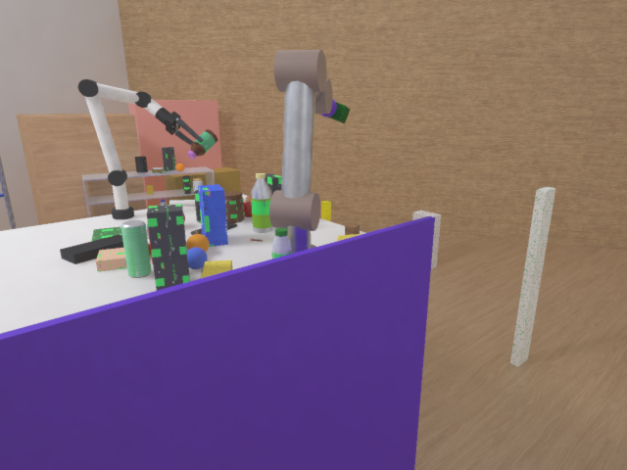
Q: For this image, is the camera closer to the box @ column 90, row 249 or not, when compared with the surface at column 333, row 108? Answer yes or no.
A: Yes
Q: Farther one, the surface at column 491, row 358 or the bottle @ column 204, row 145?
A: surface at column 491, row 358
Q: How far does the camera sit from the surface at column 210, row 225? Answer in feet. Digits only.
A: 4.2
Q: Is it the surface at column 186, row 202 or the surface at column 118, row 348 that's farther from the camera?
A: surface at column 186, row 202
